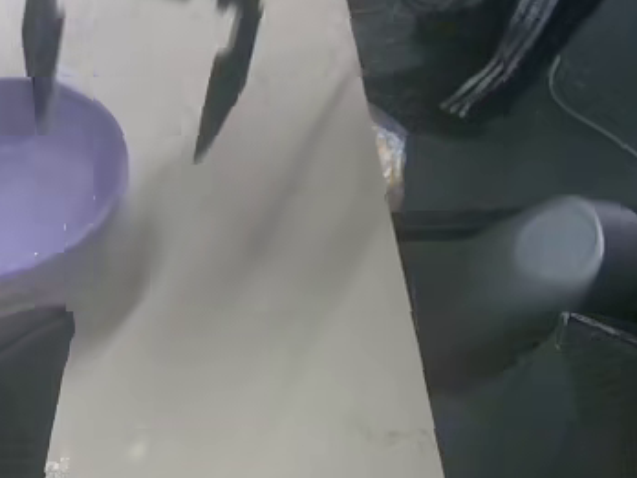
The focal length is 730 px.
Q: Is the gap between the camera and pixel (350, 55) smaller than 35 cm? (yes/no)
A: no
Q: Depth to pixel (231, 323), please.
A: roughly 36.7 cm
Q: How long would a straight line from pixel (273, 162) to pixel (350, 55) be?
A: roughly 10.8 cm
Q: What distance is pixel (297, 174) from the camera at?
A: roughly 42.6 cm
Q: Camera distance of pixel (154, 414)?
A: roughly 33.4 cm
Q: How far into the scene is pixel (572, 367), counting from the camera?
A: roughly 9.7 cm
